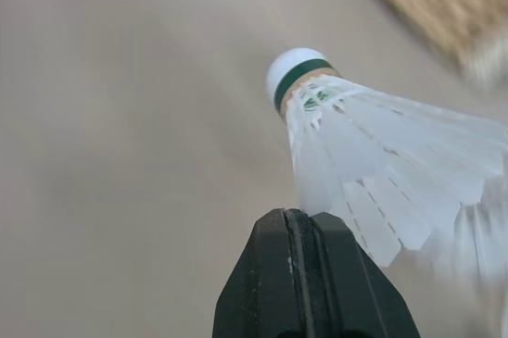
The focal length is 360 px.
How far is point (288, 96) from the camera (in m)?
0.124
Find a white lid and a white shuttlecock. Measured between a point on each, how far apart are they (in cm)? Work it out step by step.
White lid: at (295, 56), depth: about 12.8 cm
White shuttlecock: at (416, 166), depth: about 12.5 cm
Gap across the image: about 5.7 cm
Depth gap = 12.8 - 12.5 = 0.3 cm
Distance = sqrt(gap across the image^2 + depth gap^2) = sqrt(5.7^2 + 0.3^2) = 5.7 cm
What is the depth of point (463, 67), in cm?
25.1
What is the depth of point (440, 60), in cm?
24.4
